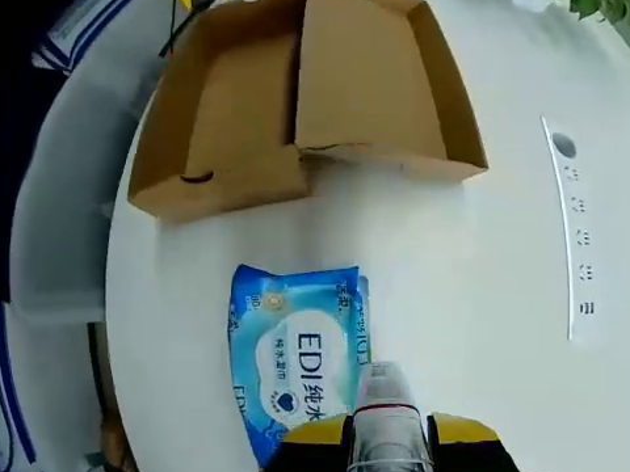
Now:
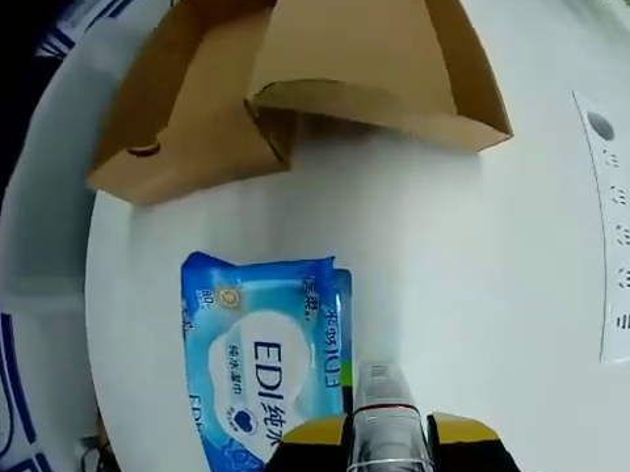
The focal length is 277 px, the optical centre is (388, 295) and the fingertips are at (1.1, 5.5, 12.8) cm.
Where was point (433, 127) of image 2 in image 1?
[426, 164]
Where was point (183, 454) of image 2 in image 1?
[221, 442]
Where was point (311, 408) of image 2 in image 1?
[345, 384]
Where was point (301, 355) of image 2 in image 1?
[336, 343]
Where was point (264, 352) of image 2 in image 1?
[306, 341]
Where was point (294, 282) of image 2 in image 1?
[330, 286]
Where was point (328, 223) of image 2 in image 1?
[345, 239]
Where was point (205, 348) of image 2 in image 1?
[252, 343]
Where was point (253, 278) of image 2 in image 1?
[297, 284]
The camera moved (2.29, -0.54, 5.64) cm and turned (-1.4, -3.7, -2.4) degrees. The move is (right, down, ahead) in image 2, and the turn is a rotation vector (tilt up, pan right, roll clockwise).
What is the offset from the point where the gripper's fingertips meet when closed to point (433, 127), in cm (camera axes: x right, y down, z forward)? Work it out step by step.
In image 1: (426, 164)
Lens distortion: too large to triangulate
Depth by eye ≈ 13.4 cm
Right of the camera ≈ 2.5 cm
Down from the camera ≈ -9.5 cm
Offset = (right, down, depth) − fingertips = (2.5, -9.5, 13.4) − (1.1, 5.5, 12.8) = (1.4, -15.0, 0.6) cm
Between the fingers? no
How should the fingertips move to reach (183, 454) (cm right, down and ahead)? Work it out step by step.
In image 1: (221, 442)
Lens distortion: too large to triangulate
Depth by eye ≈ 18.3 cm
Right of the camera ≈ -20.5 cm
Down from the camera ≈ 15.9 cm
Offset = (right, down, depth) − fingertips = (-20.5, 15.9, 18.3) − (1.1, 5.5, 12.8) = (-21.6, 10.4, 5.5) cm
Between the fingers? no
